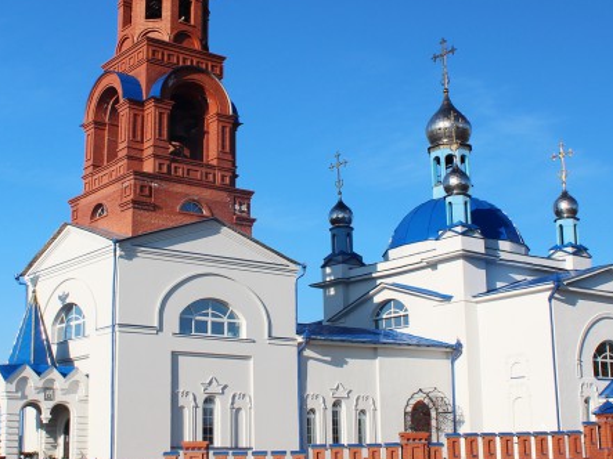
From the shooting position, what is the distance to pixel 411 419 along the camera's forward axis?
25.7 m

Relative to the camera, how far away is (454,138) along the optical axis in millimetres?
30349

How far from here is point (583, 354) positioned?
85.2ft

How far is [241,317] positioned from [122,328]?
10.2ft

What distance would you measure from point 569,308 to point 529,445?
748 centimetres

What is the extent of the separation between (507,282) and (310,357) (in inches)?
300

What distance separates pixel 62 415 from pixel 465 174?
13.2 m

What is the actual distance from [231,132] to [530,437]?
33.3ft

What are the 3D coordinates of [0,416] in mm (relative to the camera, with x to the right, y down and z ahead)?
(-6108, 3741, 20214)

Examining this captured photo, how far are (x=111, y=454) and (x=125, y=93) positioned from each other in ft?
27.3

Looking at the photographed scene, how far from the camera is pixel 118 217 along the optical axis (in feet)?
74.9

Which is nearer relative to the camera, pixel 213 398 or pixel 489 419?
pixel 213 398

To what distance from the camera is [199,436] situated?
2137cm

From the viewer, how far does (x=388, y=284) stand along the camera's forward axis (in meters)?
28.5

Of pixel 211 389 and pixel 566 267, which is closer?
pixel 211 389

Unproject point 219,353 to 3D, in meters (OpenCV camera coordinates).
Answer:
(-1.89, 2.68, 22.06)

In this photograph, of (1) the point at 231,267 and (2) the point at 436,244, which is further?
(2) the point at 436,244

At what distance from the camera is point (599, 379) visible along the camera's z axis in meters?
26.2

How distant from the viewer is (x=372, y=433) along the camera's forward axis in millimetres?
24575

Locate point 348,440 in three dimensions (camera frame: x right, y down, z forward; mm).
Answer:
(960, 4918, 23975)

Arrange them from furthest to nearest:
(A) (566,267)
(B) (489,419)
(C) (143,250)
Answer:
1. (A) (566,267)
2. (B) (489,419)
3. (C) (143,250)

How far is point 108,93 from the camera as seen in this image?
2431cm

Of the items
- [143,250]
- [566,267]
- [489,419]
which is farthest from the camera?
[566,267]
